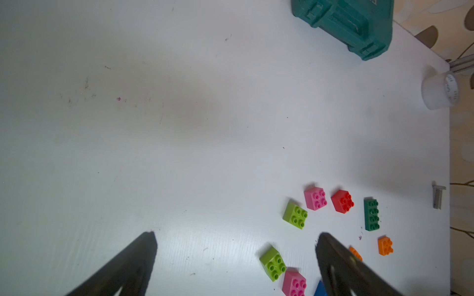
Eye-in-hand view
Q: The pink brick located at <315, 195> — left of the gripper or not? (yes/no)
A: no
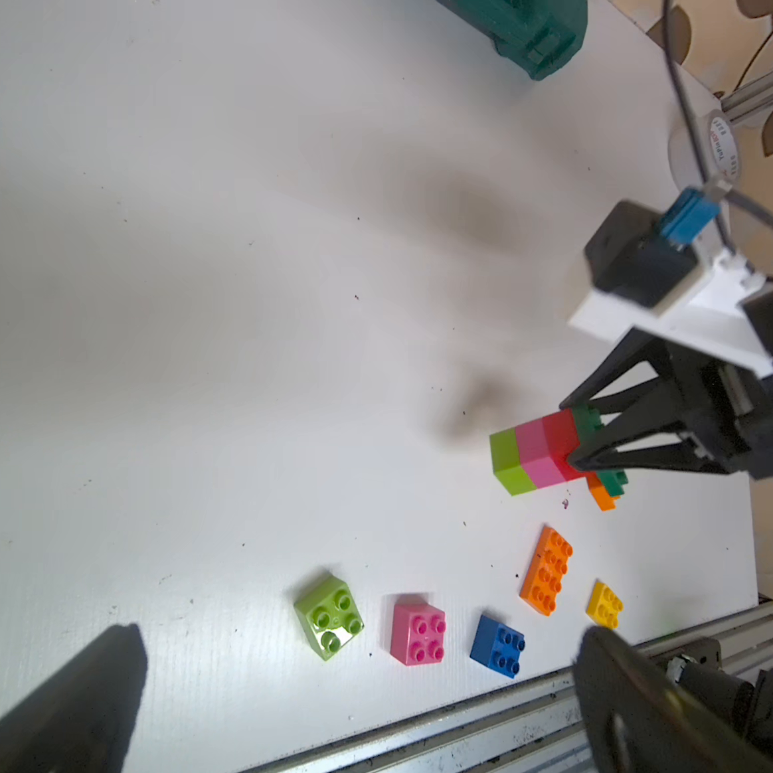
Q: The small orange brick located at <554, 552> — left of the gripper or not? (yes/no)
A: no
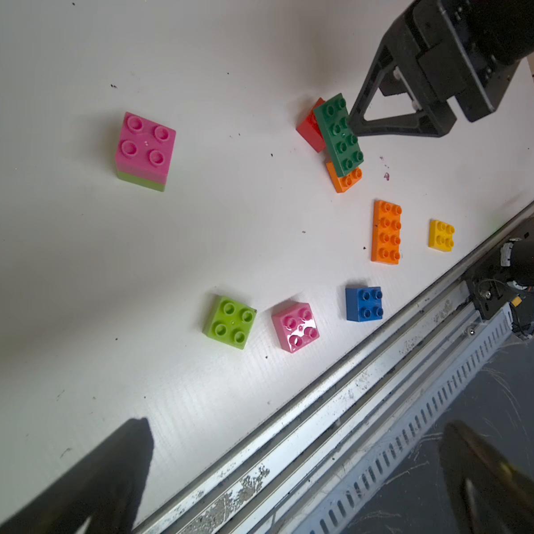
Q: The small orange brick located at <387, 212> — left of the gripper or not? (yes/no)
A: no
